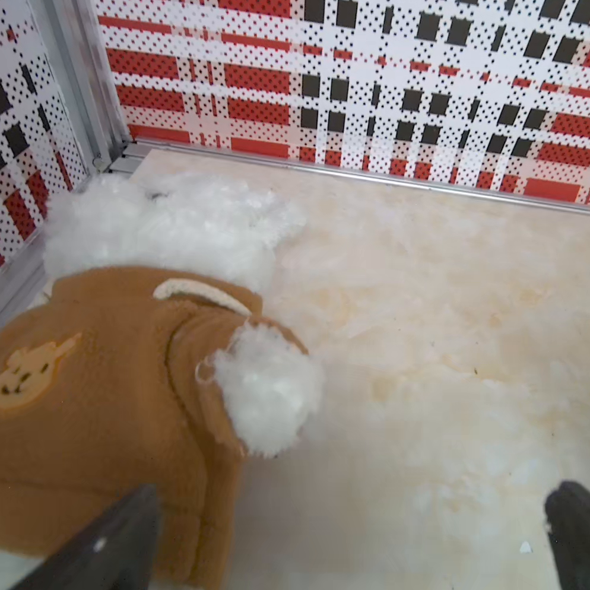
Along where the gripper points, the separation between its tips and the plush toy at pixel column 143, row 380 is 5.0 cm.
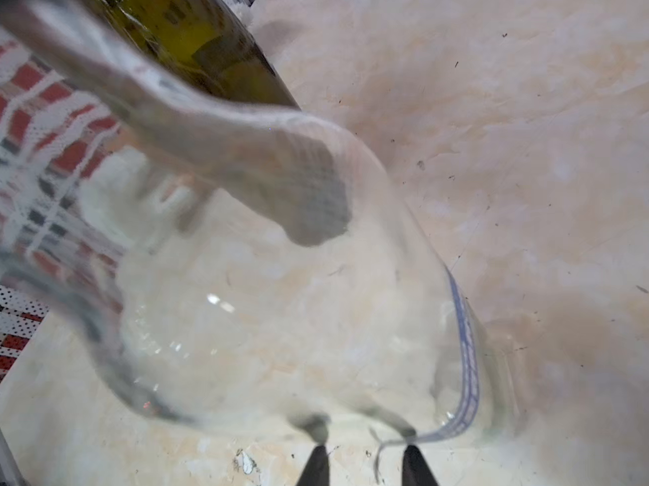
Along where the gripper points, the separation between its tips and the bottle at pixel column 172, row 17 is 14.6 cm.
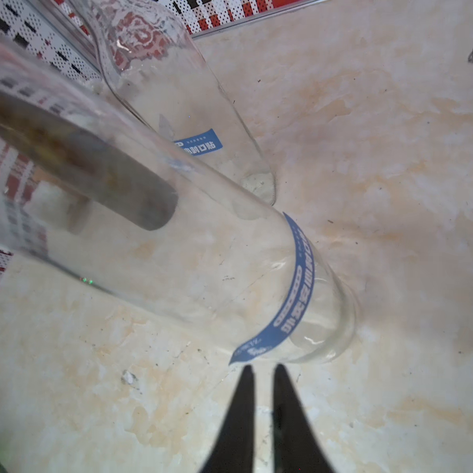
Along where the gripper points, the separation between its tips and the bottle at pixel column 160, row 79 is 13.6 cm.
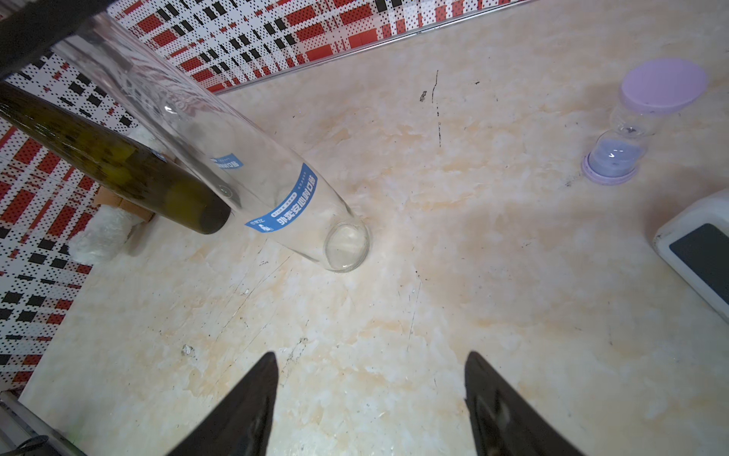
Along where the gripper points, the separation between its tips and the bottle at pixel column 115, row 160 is 26.4 cm.
